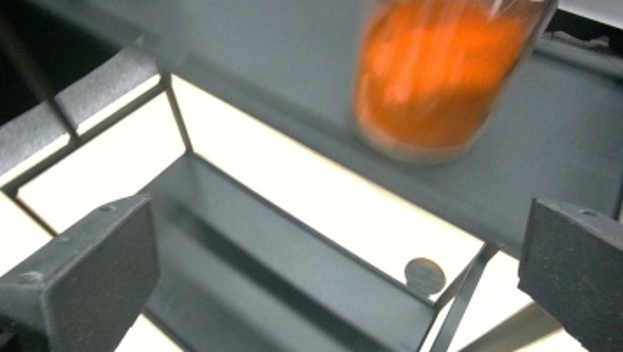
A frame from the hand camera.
Compare the depth of the small round dark disc at (x=424, y=275) and the spot at pixel (x=261, y=186). Which is farther? -> the spot at pixel (x=261, y=186)
What is the depth value of the spot at pixel (x=217, y=176)? -> ~23.6 in
Depth to the spot at pixel (x=207, y=226), please. -> ~21.2 in
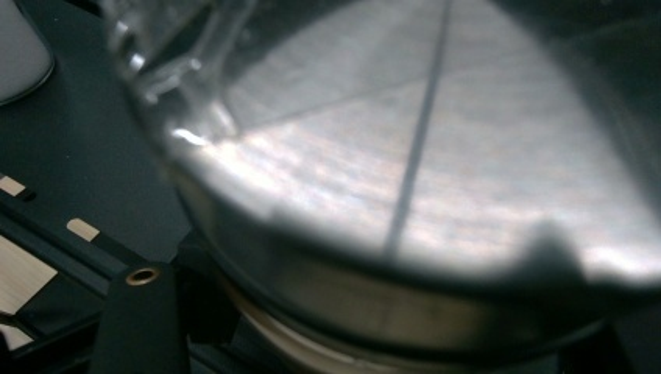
What is the depth value of the spot at pixel (x=95, y=97)? -> ~10.2 in
Depth to the spot at pixel (x=47, y=75), please. -> ~10.7 in
